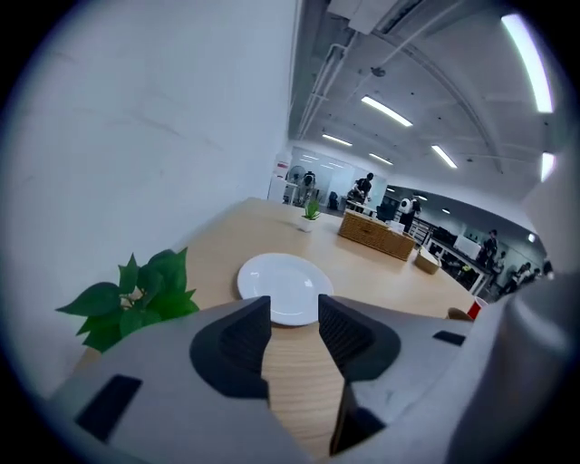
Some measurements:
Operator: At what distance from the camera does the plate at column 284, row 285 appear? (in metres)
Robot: 0.210 metres
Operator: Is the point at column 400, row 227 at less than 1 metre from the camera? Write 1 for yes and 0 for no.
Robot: 1
